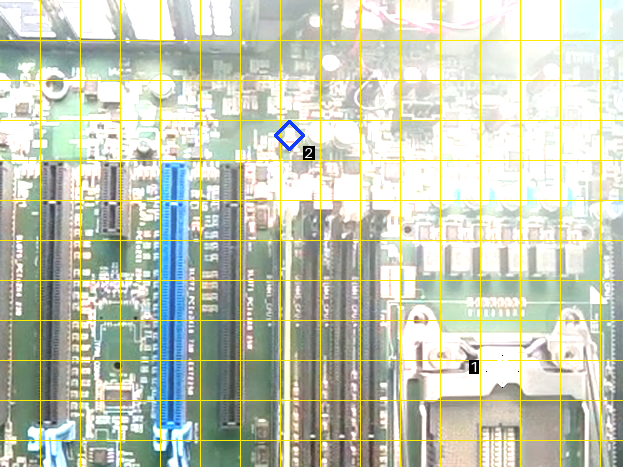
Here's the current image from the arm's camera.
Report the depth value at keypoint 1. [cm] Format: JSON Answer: {"value_cm": 20.6}
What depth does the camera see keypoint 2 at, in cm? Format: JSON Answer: {"value_cm": 21.5}
